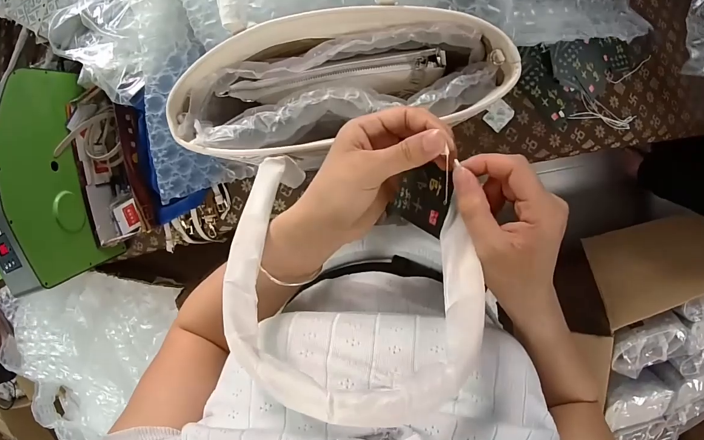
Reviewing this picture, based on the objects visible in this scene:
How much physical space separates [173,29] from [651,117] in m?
0.815

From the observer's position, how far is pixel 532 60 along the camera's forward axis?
516mm

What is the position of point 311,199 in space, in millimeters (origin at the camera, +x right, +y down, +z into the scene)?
(-28, -14, 256)

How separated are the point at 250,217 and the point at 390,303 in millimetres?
144

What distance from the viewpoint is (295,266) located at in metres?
0.293

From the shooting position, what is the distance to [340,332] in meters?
0.253

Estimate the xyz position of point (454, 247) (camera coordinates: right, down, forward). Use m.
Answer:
(0.068, 0.018, 0.243)

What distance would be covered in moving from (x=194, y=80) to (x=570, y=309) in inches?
37.73

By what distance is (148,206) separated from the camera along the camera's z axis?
59.3 centimetres

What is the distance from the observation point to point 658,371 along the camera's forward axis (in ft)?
2.902

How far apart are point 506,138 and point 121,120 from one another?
653 millimetres

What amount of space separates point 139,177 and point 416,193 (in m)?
0.508

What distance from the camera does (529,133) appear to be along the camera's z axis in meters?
0.547

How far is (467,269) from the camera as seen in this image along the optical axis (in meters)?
0.229

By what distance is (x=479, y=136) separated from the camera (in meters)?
0.559

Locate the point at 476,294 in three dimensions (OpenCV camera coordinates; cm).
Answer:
(7.2, 4.3, 20.6)

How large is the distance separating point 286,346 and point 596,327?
881 mm

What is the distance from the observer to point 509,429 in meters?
0.179
